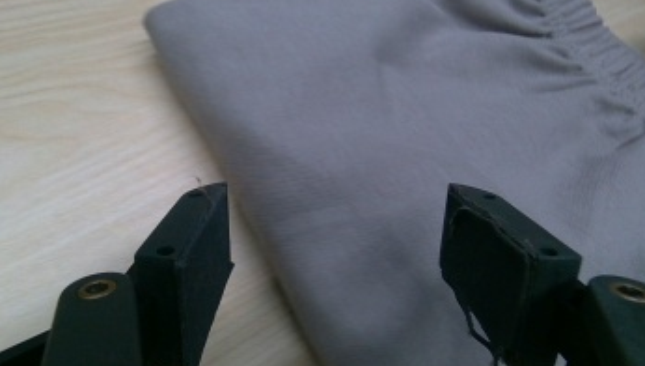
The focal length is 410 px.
How far off is pixel (530,197) from whoever took this picture in cm? Reply in plain English. The depth is 16.2 centimetres.
Can you estimate how far pixel (621,109) is from pixel (122,42) in cm? Reply in plain English. ~23.3 centimetres
From where this photo was taken, how far away is pixel (621,109) in cm? Reply in plain English. 20.5 centimetres from the camera.
